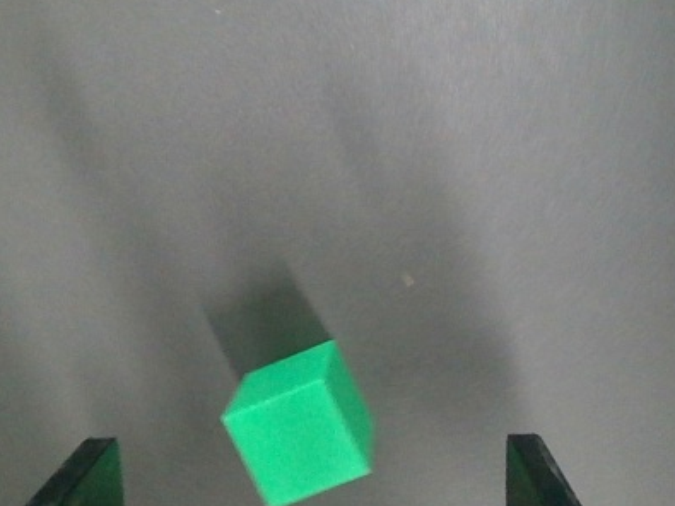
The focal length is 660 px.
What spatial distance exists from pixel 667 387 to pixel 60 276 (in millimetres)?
221

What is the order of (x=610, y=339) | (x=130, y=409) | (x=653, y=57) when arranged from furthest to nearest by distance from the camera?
1. (x=130, y=409)
2. (x=610, y=339)
3. (x=653, y=57)

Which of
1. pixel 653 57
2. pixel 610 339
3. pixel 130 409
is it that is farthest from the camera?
pixel 130 409

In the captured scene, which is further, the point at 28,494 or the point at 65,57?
the point at 28,494

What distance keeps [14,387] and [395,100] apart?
0.177 m

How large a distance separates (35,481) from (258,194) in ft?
0.474

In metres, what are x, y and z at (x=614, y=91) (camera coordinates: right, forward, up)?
(0.091, 0.212, 0.053)

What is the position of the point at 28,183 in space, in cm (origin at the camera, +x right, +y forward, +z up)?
(-10.9, 23.6, 2.5)

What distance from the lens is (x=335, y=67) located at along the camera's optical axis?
0.715 feet

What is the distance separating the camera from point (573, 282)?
22.7 centimetres

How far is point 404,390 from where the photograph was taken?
241 mm

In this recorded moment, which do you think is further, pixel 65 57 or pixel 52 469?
pixel 52 469

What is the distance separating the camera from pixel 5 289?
0.245 meters

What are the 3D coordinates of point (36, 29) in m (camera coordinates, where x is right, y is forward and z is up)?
(-0.102, 0.224, 0.076)

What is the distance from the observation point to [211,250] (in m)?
0.235

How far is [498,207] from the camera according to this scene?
0.223m

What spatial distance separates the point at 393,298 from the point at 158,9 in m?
0.126

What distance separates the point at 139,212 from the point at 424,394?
0.120 meters

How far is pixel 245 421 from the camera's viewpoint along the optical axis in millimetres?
212

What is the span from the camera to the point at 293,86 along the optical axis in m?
0.220

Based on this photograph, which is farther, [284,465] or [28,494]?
[28,494]

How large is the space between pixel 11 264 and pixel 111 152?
57 millimetres

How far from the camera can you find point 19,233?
240mm
